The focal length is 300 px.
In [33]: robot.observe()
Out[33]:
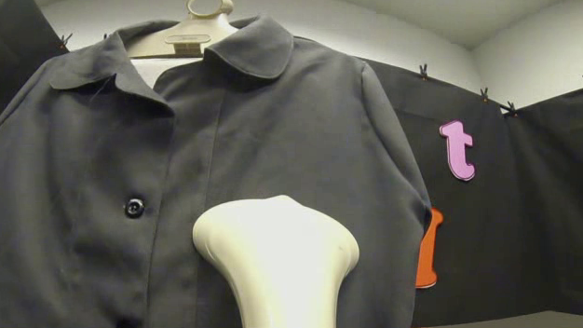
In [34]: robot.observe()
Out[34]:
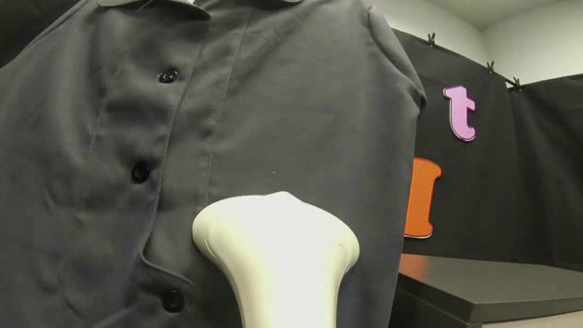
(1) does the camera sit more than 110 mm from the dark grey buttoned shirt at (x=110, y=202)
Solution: yes
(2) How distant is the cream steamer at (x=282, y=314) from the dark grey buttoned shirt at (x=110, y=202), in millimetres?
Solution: 169 mm
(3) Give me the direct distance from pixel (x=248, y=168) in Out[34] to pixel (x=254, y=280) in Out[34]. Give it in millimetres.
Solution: 125 mm
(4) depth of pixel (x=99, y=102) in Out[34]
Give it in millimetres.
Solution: 226 mm
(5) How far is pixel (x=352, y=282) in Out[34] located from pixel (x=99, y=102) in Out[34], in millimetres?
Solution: 273 mm
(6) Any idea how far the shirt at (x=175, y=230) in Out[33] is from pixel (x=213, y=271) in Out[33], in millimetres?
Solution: 43 mm
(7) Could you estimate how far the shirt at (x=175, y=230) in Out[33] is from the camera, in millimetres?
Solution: 202 mm
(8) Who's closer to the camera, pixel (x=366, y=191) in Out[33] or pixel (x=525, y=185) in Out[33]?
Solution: pixel (x=366, y=191) in Out[33]
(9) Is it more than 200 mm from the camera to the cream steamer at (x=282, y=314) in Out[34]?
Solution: no
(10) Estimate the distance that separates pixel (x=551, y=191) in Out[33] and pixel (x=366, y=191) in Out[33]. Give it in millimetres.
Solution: 1373 mm
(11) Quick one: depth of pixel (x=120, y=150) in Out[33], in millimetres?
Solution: 221 mm
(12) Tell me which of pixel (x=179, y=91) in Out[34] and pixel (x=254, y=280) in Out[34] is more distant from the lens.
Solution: pixel (x=179, y=91) in Out[34]
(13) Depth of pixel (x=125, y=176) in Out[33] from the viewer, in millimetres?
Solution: 213 mm
